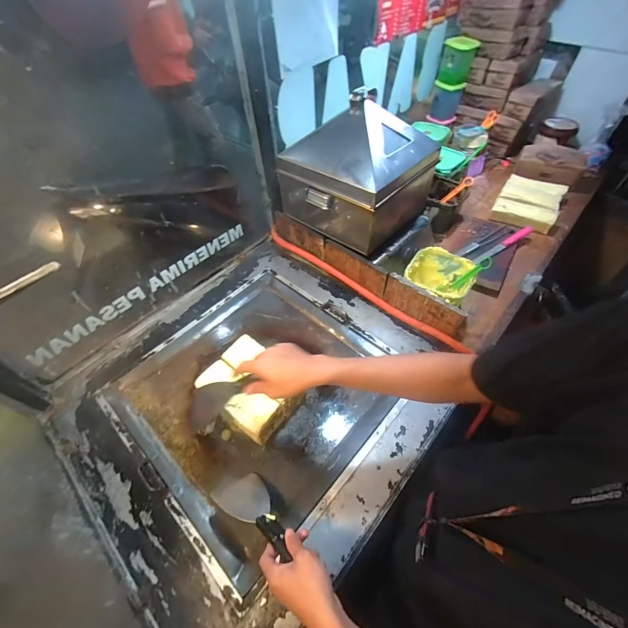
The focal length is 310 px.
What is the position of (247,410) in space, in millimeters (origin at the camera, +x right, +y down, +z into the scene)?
(-131, 189, 604)

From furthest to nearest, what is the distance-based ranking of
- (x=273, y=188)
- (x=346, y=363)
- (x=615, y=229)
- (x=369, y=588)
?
(x=615, y=229), (x=273, y=188), (x=369, y=588), (x=346, y=363)

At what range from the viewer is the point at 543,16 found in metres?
1.083

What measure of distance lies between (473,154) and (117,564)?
142.7 centimetres

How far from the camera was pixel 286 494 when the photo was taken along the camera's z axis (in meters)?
0.568

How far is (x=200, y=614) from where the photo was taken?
466mm

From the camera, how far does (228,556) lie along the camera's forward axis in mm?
508

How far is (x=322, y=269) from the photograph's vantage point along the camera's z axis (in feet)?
2.926

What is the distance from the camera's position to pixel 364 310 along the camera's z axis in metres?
0.814

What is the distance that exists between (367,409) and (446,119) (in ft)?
4.224

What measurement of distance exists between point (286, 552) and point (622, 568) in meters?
0.377

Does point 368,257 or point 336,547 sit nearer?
point 336,547

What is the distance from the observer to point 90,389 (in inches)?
27.70

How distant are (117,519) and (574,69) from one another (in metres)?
1.928

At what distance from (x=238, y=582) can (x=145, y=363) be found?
49.0 centimetres

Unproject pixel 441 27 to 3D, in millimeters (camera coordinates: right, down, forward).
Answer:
(457, -1025, 1102)

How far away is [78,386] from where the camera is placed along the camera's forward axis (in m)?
0.714

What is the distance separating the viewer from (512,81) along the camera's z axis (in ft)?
3.763

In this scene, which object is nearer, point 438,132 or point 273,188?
point 273,188

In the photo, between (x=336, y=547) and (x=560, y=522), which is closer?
(x=560, y=522)

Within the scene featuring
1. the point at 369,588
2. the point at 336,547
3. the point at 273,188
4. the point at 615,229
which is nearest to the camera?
the point at 336,547

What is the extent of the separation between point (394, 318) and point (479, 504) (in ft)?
1.647

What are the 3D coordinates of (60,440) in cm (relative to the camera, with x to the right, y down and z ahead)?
(-52.3, 26.2, 63.5)
